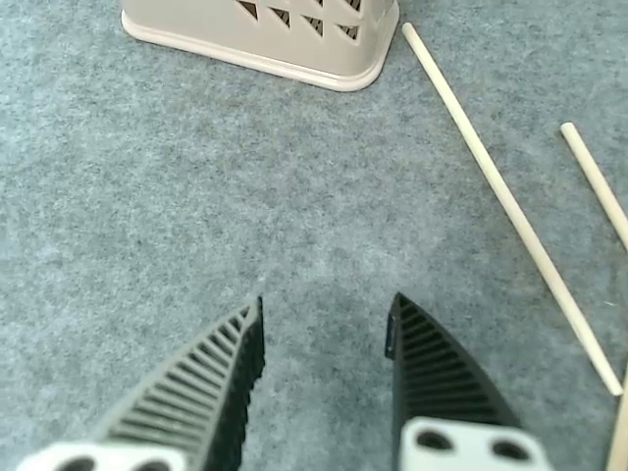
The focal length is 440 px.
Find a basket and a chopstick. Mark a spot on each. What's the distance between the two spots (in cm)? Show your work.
Basket: at (265, 43), depth ≈ 22.3 cm
Chopstick: at (511, 206), depth ≈ 20.0 cm
Difference across the image ≈ 14.1 cm
Depth difference = 22.3 - 20.0 = 2.3 cm
Total distance = √(difference across the image² + depth difference²) = √(14.1² + 2.3²) = 14.3 cm
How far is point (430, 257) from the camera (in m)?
0.194
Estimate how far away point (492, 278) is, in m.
0.190
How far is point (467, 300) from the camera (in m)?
0.186
